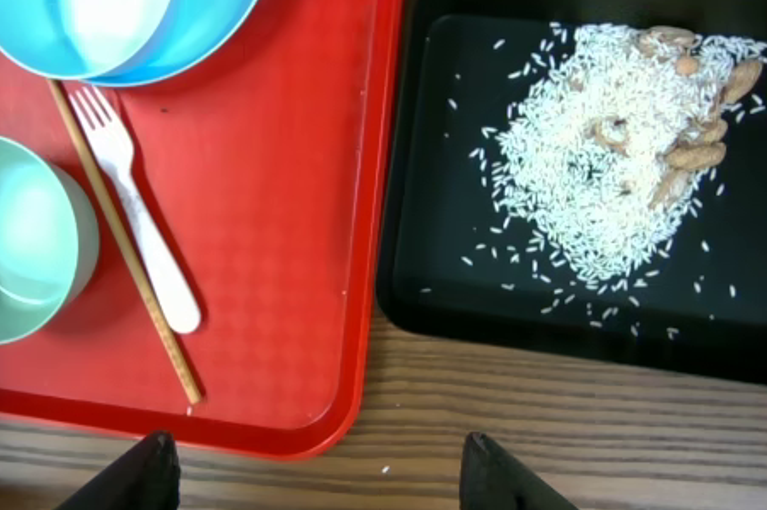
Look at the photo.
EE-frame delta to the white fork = 13.2cm to the left, 0.6cm up, 26.4cm forward
